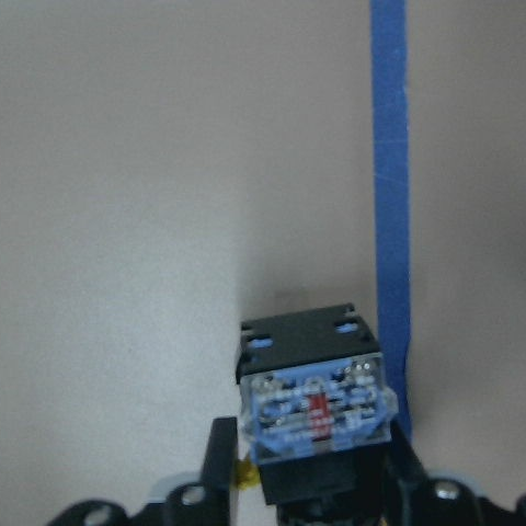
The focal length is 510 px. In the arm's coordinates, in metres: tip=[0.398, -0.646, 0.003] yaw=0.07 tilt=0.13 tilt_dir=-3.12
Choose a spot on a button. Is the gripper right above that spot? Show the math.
Button: at (317, 411)
Going straight down, the gripper lands at: (304, 447)
Offset right in the image ≈ 0.006 m
Offset up in the image ≈ 0.027 m
Image right, in the arm's axes = (cos(yaw), sin(yaw)) = (cos(0.07), sin(0.07)) = (0.998, 0.070)
Image up, in the arm's axes = (-sin(yaw), cos(yaw)) = (-0.070, 0.998)
Move = offset right · image right + offset up · image up = 0.006 · (0.998, 0.070) + 0.027 · (-0.070, 0.998) = (0.004, 0.027) m
New position = tip + move = (0.398, -0.646) + (0.004, 0.027) = (0.402, -0.619) m
Length of the move = √(0.004² + 0.027²) = 0.027 m
Lined up (within 0.02 m)? 0.027 ≥ 0.02, so no
